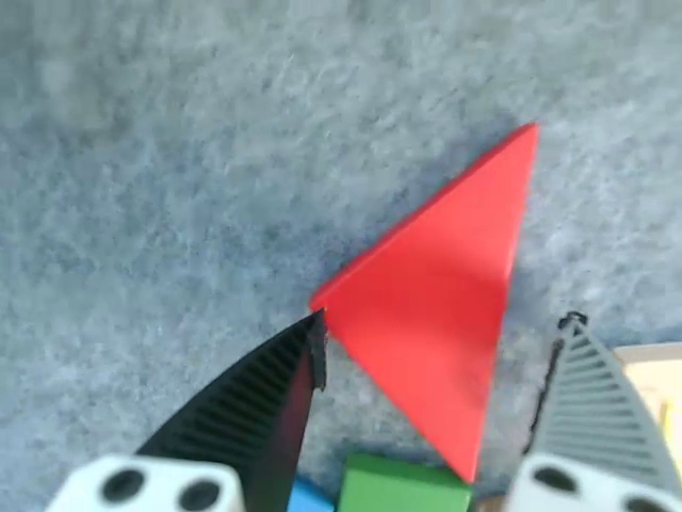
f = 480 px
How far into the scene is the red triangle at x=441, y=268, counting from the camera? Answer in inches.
4.5
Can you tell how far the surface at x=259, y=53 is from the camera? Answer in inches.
4.4
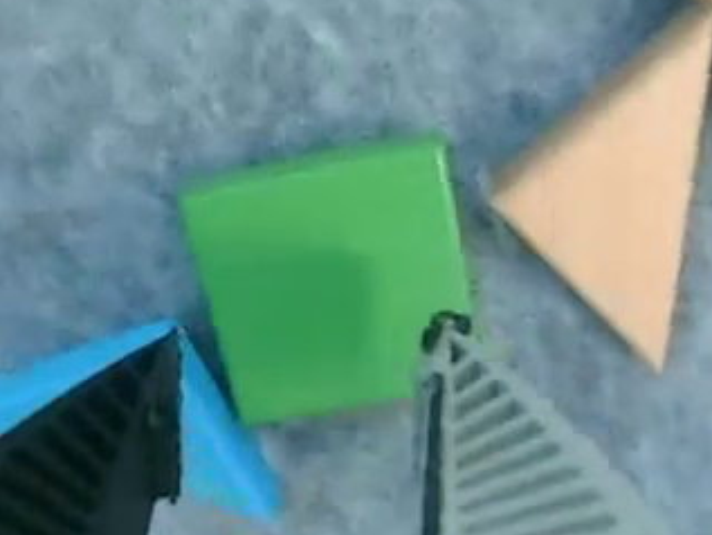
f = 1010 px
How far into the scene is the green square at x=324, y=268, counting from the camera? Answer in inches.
5.3
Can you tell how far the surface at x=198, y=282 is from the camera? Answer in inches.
5.8
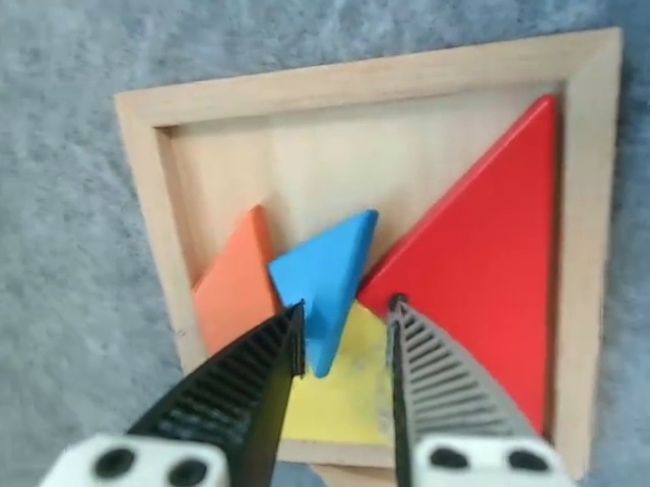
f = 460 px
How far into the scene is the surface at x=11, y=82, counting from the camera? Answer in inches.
5.2
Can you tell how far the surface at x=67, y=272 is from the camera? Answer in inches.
6.0
